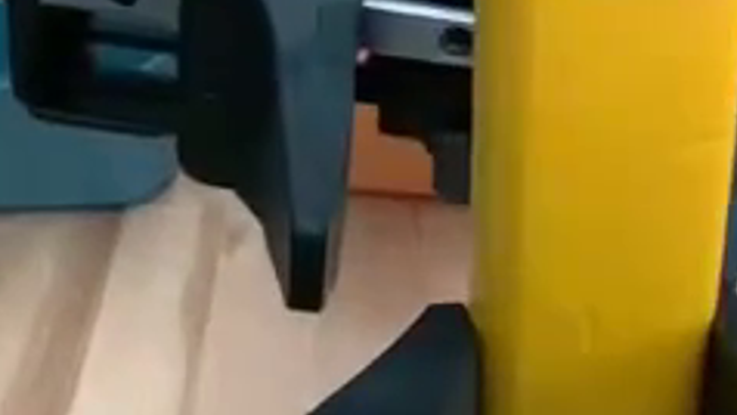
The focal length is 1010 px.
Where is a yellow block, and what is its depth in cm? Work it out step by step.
Position in the image: (596, 292)
Edge pixels: (471, 286), (716, 291)
Size in the image = sqrt((716 - 471)^2 + (291 - 286)^2) = 245 px
True size ≈ 2.3 cm
Depth = focal length * true size / size in the image = 1010 * 2.3 / 245 = 9.5 cm
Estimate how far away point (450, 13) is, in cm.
17.5
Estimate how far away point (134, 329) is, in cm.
41.8
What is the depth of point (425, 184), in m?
0.475
